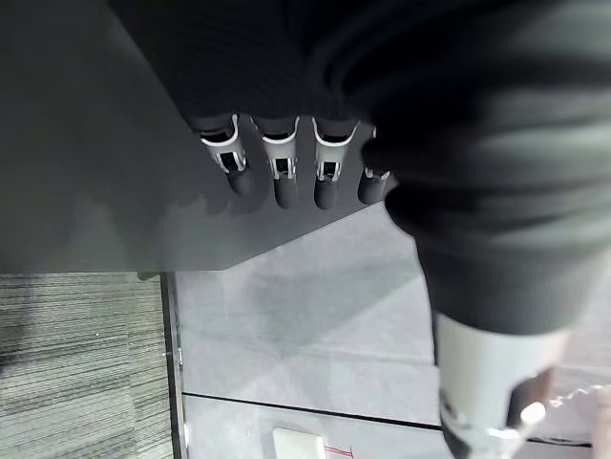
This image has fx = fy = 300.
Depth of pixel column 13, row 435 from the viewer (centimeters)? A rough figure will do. About 47 centimeters.
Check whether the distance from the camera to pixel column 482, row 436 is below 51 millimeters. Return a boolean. false
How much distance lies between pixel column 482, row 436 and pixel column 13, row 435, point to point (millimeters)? roughly 709 millimeters
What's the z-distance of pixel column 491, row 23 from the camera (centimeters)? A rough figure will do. Roughly 4 centimeters from the viewpoint.
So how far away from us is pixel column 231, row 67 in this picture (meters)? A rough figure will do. Roughly 0.06 meters.
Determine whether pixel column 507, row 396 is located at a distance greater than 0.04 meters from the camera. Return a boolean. true
